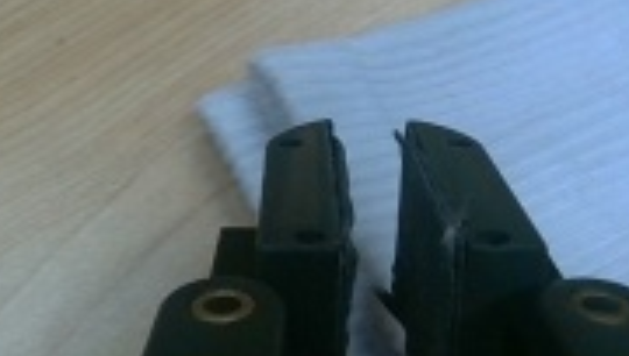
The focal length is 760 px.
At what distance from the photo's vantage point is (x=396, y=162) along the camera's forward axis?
13.7cm

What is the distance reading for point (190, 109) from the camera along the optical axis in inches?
6.06

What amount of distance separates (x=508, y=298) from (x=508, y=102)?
0.250 ft

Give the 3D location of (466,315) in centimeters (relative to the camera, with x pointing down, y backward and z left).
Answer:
(1.4, -7.8, -1.5)

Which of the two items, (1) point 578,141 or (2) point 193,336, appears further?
(1) point 578,141

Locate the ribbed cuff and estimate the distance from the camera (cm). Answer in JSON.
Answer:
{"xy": [536, 113], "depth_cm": 14.6}

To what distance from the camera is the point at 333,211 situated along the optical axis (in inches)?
3.22

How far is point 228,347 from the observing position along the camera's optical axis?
66 millimetres

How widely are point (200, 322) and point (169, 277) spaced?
0.072m

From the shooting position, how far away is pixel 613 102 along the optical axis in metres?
0.148

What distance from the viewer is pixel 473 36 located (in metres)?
0.155

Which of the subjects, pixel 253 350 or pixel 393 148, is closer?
pixel 253 350

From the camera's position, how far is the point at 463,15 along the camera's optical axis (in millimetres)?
159

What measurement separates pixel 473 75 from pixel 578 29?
2.7 centimetres

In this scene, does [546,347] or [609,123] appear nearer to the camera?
[546,347]

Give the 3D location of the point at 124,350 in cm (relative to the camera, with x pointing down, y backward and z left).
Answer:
(3.1, -13.4, 3.4)

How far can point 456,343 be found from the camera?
0.259 ft

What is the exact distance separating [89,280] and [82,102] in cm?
3.8
